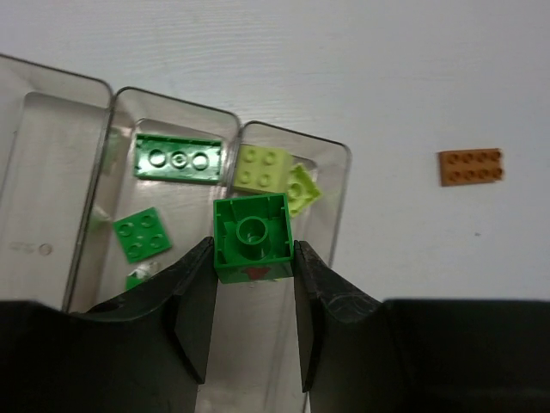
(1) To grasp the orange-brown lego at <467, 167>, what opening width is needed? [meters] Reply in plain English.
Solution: Looks like 0.031 m.
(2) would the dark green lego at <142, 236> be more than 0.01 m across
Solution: yes
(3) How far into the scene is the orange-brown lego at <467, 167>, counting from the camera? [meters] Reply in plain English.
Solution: 0.314 m or so.
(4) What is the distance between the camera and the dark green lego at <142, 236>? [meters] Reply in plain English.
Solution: About 0.252 m.
